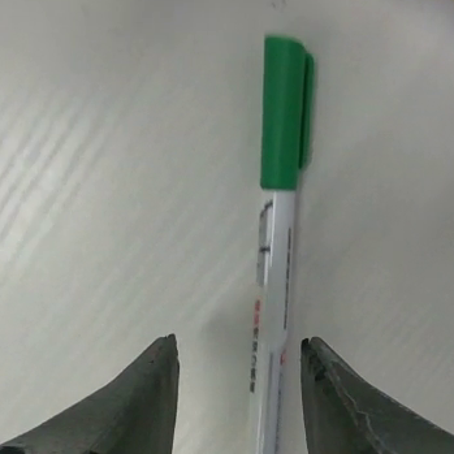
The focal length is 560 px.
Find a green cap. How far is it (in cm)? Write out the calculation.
Location: (290, 66)
Edge pixels: (285, 189), (290, 39)
Span in pixels = √((290 − 285)² + (189 − 39)²) = 150 px
True span ≈ 4.1 cm
Depth = focal length × true span ÷ span in pixels = 560 × 4.1 ÷ 150 = 15.3 cm
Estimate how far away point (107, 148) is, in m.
0.17
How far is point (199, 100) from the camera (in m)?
0.16
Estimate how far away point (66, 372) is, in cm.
18.2
